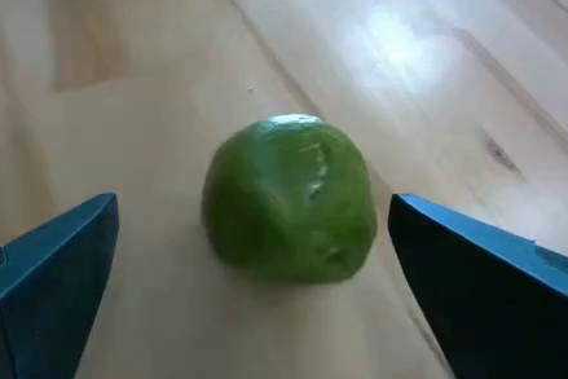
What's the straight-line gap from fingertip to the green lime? 0.5 inches
